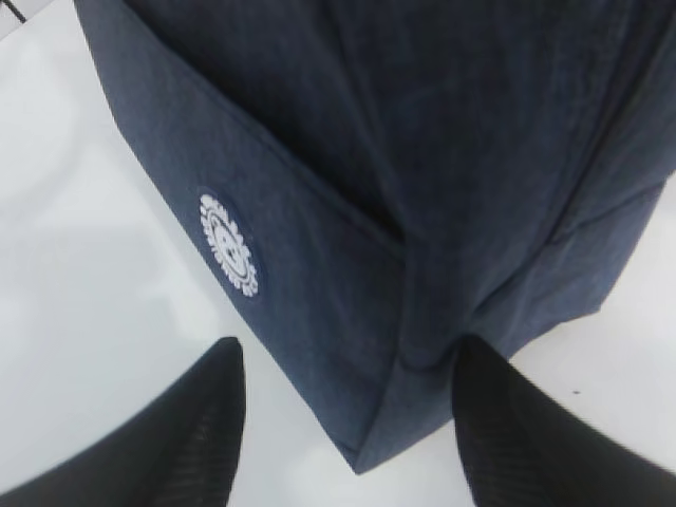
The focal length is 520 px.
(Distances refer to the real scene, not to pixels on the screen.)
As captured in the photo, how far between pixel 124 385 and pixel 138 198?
102mm

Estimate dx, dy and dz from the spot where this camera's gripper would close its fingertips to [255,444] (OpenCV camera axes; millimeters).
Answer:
(-38, 53, 102)

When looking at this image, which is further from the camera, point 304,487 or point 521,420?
point 304,487

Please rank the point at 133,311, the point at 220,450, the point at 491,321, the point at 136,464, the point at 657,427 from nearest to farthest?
the point at 136,464 → the point at 220,450 → the point at 491,321 → the point at 657,427 → the point at 133,311

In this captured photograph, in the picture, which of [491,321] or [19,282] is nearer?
[491,321]

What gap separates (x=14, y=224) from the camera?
0.973ft

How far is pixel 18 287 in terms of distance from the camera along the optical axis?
0.277 metres

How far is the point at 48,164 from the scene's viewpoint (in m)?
0.312

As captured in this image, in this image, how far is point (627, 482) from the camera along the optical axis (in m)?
0.065

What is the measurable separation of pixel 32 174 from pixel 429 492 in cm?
27.8

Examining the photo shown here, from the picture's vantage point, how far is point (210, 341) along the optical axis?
24.6 centimetres

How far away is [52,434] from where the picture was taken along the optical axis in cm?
23.9

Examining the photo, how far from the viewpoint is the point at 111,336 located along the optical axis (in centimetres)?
25.6

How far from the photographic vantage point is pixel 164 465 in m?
0.071

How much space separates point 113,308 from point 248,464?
0.105 m

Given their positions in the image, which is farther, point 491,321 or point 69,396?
point 69,396

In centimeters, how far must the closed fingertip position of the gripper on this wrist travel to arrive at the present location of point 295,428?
11.5

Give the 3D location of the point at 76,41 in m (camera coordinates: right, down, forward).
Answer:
(-0.178, -0.133, 0.357)

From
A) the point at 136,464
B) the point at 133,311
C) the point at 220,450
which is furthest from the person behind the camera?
the point at 133,311

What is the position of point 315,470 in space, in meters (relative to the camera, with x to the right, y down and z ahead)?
(-0.010, 0.096, 0.214)

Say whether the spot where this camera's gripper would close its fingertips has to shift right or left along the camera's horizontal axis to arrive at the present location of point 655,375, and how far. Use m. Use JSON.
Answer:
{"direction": "right", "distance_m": 0.124}

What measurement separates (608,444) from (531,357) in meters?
0.152

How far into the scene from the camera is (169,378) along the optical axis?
0.791ft

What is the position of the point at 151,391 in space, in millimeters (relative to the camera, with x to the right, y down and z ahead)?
(-86, 71, 240)

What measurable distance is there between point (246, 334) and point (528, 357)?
12.6 cm

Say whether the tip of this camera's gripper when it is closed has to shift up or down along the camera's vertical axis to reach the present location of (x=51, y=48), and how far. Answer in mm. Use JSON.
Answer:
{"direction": "up", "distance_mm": 164}

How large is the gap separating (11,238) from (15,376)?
0.081 metres
